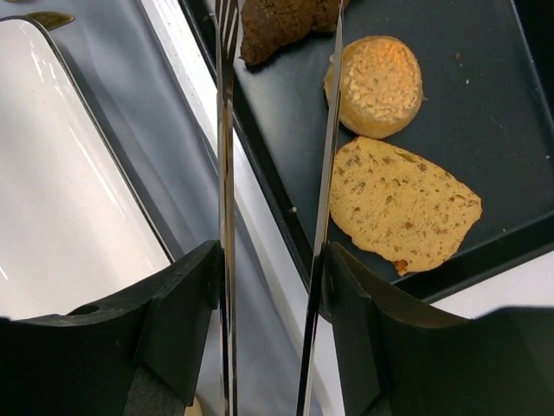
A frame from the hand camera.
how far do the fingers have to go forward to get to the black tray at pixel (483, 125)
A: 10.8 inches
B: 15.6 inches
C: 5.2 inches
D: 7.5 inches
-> C
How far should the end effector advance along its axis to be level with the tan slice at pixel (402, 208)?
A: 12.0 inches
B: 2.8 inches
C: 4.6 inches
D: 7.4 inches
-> B
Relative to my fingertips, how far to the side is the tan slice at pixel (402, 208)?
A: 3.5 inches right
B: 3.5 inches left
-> A
